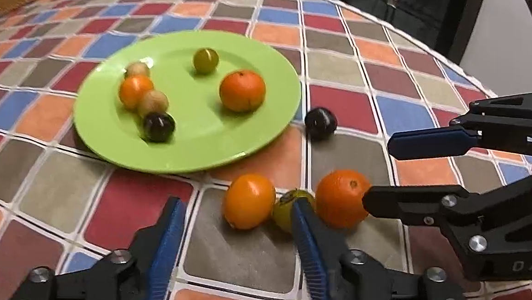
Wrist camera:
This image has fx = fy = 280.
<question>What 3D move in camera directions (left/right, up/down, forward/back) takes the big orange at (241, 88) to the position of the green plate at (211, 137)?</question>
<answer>2cm left; 4cm down; 1cm back.</answer>
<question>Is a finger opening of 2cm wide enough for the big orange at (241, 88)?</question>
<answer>No.</answer>
